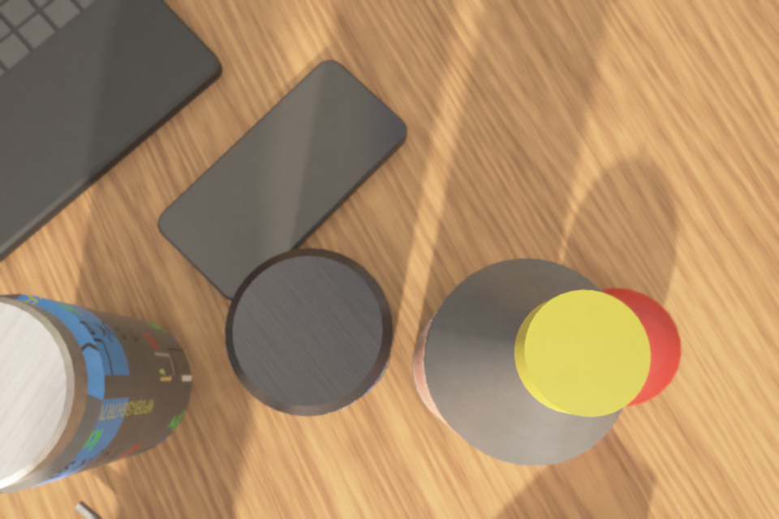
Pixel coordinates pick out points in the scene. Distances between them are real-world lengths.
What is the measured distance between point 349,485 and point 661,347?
179 mm

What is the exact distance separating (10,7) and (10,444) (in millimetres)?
290

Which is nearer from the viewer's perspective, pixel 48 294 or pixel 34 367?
pixel 34 367

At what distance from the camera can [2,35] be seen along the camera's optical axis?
39.4 cm

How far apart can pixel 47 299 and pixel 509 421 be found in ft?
0.606

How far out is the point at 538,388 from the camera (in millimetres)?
156

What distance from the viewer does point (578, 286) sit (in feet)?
0.684

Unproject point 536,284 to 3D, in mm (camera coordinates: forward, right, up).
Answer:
(202, 45, -8)

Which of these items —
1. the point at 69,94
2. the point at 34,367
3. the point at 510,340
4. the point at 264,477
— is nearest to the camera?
the point at 510,340

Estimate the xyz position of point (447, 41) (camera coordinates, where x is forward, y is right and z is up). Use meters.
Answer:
(0.407, 0.036, 0.135)

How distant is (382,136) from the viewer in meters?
0.388

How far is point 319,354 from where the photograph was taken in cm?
25.3

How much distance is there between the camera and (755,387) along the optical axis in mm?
371

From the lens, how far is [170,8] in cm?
40.0

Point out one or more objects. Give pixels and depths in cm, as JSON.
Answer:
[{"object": "phone", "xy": [283, 177], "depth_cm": 38.4}, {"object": "bottle", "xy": [553, 358], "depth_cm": 15.7}]

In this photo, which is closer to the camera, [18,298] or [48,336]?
[48,336]

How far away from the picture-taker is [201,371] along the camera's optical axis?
0.373m

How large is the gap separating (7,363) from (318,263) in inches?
4.59
